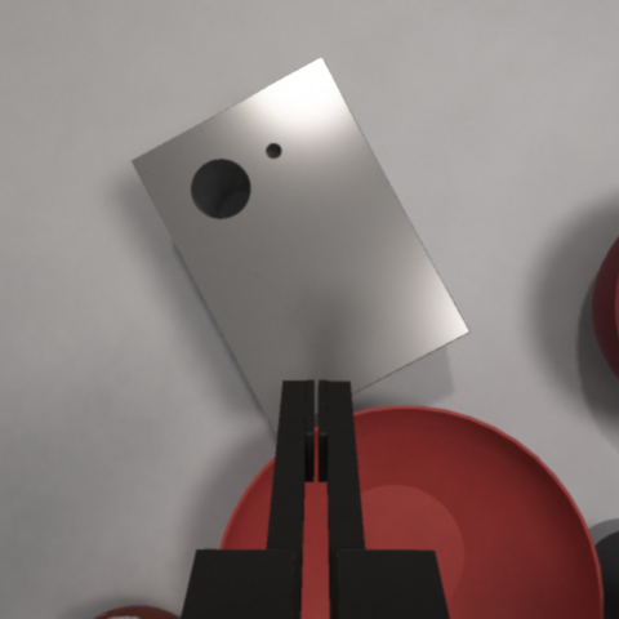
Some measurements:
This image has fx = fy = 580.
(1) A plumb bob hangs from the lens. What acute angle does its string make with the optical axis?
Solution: 3°
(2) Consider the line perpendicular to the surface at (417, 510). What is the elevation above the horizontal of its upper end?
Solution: 90°
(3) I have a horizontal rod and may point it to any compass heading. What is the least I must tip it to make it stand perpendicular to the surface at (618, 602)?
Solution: 0°
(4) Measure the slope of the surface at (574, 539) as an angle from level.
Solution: 66°
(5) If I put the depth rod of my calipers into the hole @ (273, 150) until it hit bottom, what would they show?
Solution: 0.4 inches
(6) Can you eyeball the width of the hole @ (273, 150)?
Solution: 0.3 inches
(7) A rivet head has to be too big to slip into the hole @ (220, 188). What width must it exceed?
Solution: 1.0 inches
